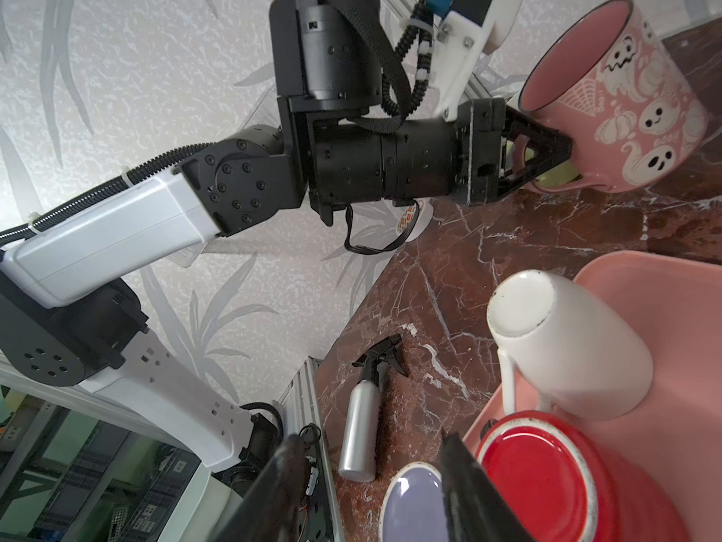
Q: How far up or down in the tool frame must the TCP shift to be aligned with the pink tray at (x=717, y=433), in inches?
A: It's 2.9 in down.
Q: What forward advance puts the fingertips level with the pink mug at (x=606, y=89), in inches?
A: 7.4 in from the fingertips.
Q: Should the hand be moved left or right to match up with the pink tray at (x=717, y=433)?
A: Right, as far as I can tell.
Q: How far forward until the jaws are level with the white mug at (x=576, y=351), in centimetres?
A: 9.2 cm.
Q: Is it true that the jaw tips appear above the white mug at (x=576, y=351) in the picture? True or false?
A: False.
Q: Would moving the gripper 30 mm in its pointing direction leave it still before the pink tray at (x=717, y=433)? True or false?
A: true
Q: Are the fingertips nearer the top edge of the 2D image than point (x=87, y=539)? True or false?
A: True.
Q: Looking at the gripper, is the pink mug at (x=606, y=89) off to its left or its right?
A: I'd say right.
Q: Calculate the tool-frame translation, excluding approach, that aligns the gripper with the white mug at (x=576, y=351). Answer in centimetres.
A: It's 13.7 cm to the right and 4.3 cm down.
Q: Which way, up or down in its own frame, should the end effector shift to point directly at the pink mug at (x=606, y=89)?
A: In the gripper's frame, pointing straight at the pink mug at (x=606, y=89) requires the gripper to move up.
